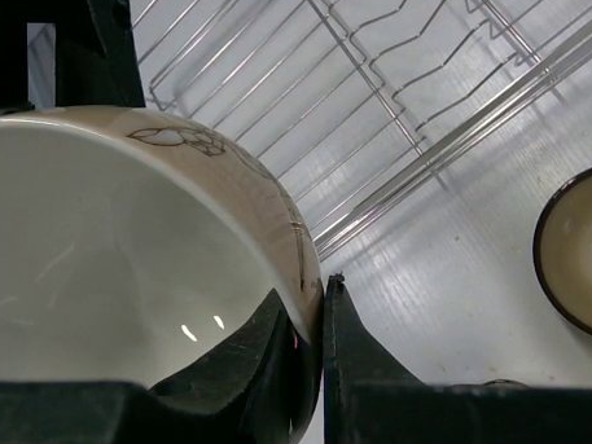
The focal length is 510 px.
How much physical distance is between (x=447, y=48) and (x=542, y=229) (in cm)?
18.7

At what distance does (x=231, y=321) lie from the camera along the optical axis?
18.5 cm

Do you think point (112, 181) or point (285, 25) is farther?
point (285, 25)

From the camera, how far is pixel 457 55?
16.49 inches

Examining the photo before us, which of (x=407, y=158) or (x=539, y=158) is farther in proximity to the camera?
(x=407, y=158)

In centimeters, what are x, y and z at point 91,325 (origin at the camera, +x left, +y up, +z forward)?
(7.2, -3.6, 18.2)

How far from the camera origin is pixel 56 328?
0.177 m

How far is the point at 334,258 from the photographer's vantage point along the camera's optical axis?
457mm

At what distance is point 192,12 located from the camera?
579 millimetres

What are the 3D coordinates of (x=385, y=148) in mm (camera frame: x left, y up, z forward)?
(-79, 65, 444)

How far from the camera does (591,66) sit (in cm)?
36.5

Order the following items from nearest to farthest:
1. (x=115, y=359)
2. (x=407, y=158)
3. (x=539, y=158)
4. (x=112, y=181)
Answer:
1. (x=112, y=181)
2. (x=115, y=359)
3. (x=539, y=158)
4. (x=407, y=158)

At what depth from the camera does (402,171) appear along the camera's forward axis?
17.05 inches

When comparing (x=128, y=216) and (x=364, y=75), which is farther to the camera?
(x=364, y=75)

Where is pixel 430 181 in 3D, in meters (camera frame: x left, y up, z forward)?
(-0.112, 0.033, 0.419)

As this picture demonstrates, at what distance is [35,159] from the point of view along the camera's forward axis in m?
0.145

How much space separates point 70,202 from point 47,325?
4.4cm

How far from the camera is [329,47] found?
484 mm

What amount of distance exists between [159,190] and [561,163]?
0.317m

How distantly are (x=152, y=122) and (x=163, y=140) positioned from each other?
1.1 centimetres

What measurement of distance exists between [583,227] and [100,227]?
309 millimetres

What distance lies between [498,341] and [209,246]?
286 millimetres

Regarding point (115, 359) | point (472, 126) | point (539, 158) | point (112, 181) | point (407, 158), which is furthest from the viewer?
point (407, 158)
